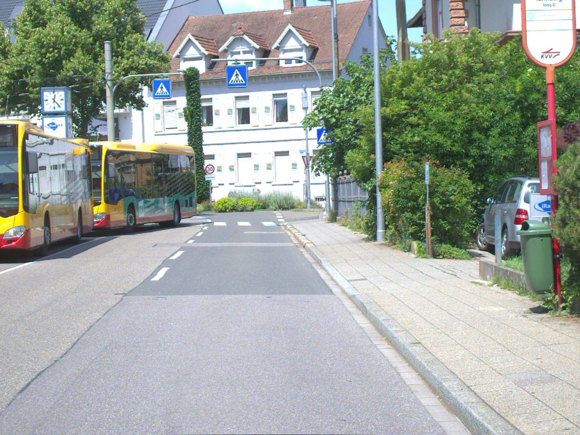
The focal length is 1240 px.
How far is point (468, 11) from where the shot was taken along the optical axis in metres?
36.6

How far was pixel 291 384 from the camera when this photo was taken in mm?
9583

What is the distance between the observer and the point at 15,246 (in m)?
25.7

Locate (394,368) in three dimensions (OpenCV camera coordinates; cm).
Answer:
(89, 126, 1051)

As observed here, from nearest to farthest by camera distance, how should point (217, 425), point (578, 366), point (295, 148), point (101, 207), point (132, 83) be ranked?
point (217, 425) → point (578, 366) → point (101, 207) → point (132, 83) → point (295, 148)

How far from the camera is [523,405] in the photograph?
26.1 ft

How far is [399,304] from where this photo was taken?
14.8 metres

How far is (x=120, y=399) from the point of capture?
888cm

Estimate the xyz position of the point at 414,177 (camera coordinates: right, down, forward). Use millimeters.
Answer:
(2583, -832, 25866)

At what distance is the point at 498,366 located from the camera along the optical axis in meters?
9.68

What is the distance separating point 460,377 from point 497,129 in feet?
63.4

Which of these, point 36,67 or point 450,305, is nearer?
point 450,305

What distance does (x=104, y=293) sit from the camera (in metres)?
17.7

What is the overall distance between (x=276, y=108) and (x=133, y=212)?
126 feet

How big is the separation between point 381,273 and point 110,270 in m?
5.21

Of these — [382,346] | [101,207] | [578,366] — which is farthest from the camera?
[101,207]

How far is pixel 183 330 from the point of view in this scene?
13.2 meters

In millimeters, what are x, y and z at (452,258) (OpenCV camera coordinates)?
(3075, 764, 23545)

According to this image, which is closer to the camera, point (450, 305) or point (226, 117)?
point (450, 305)

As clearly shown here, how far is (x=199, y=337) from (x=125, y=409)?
4.02 metres

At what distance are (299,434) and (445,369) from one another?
2.46 metres

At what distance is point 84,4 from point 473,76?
33668mm

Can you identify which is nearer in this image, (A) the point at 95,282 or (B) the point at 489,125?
(A) the point at 95,282
